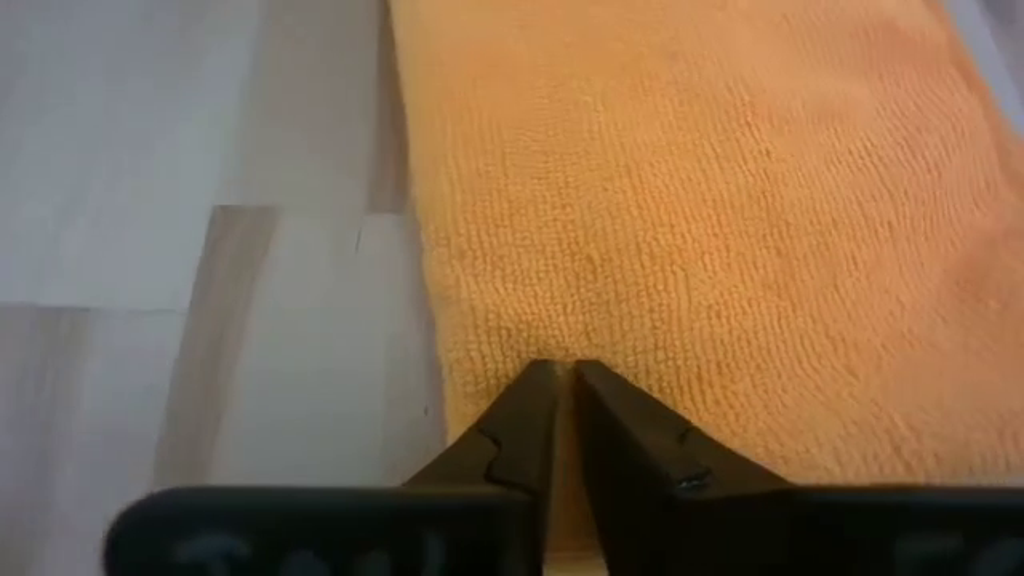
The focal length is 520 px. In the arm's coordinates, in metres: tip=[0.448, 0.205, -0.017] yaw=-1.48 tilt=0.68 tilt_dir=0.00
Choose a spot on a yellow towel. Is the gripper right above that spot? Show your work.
Yellow towel: at (716, 170)
Spot straight below the gripper: (560, 378)
Gap right in the picture: about 0.038 m
Gap up in the picture: about 0.049 m
Picture right, in the arm's axes = (cos(yaw), sin(yaw)) = (cos(-1.48), sin(-1.48)) = (0.091, -0.996)
Picture up, in the arm's axes = (-sin(yaw), cos(yaw)) = (0.996, 0.091)
Move = gap right * picture right + gap up * picture up = 0.038 * (0.091, -0.996) + 0.049 * (0.996, 0.091) = (0.052, -0.033) m
Goal = tip + move = (0.448, 0.205) + (0.052, -0.033) = (0.500, 0.172) m
Distance to move = sqrt(0.052^2 + (-0.033)^2) = 0.062 m
Lined up (within 0.02 m)? 0.062 >= 0.02, so no
